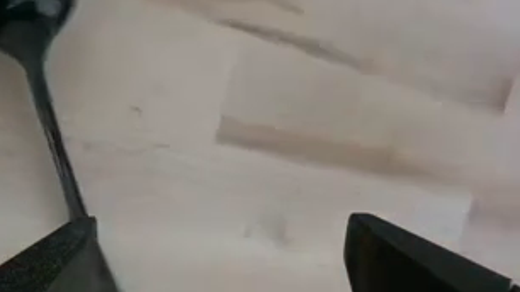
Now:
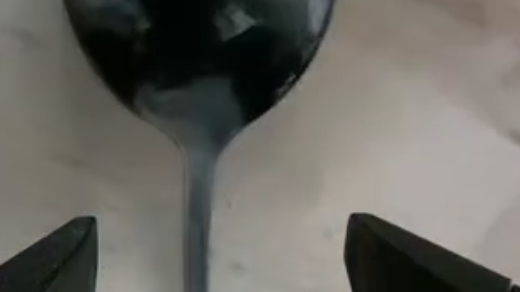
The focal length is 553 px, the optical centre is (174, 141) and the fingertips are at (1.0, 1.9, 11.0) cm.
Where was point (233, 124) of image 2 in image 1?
[44, 39]
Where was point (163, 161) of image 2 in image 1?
[15, 85]
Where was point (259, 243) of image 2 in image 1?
[95, 125]
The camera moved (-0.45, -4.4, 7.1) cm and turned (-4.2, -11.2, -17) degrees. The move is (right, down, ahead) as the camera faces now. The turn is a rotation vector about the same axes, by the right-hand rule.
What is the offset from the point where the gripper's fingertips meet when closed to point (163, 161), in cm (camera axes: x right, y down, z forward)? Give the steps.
Same point in image 1: (15, 85)
Lens distortion: small
Without the rotation = (15, 85) rotated by (4.2, 11.2, 17) degrees = (153, 19)
Disparity in y = 19 - 161 = -142 px
Pixels from centre = 19 - 141 = -122 px
Depth = (focal length * move down - pixels from centre * move ahead) / disparity = (553 * (-4.4) - (-122) * 7.1) / (-142) = (-2433.2 - (-866.2)) / (-142) = -1567 / (-142) = 11.0 cm
Right of the camera = (x - centre x) * depth / focal length = (163 - 174) * 11.0 / 553 = -0.2 cm
Down from the camera = (y - centre y) * depth / focal length = (161 - 141) * 11.0 / 553 = 0.4 cm
From the fingertips = (right, down, depth) - fingertips = (-0.2, 0.4, 11.0) - (1.0, 1.9, 11.0) = (-1.2, -1.5, 0.0) cm
Would closing now pinch that exact spot? maybe
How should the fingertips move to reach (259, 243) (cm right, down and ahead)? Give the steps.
Same point in image 1: (95, 125)
Lens distortion: small
Without the rotation = (95, 125) rotated by (4.2, 11.2, 17) degrees = (216, 79)
Disparity in y = 79 - 243 = -164 px
Pixels from centre = 79 - 141 = -62 px
Depth = (focal length * move down - pixels from centre * move ahead) / disparity = (553 * (-4.4) - (-62) * 7.1) / (-164) = (-2433.2 - (-440.2)) / (-164) = -1993 / (-164) = 12.2 cm
Right of the camera = (x - centre x) * depth / focal length = (259 - 174) * 12.2 / 553 = 1.9 cm
Down from the camera = (y - centre y) * depth / focal length = (243 - 141) * 12.2 / 553 = 2.3 cm
From the fingertips = (right, down, depth) - fingertips = (1.9, 2.3, 12.2) - (1.0, 1.9, 11.0) = (0.9, 0.4, 1.2) cm
Would closing now pinch that exact spot? maybe
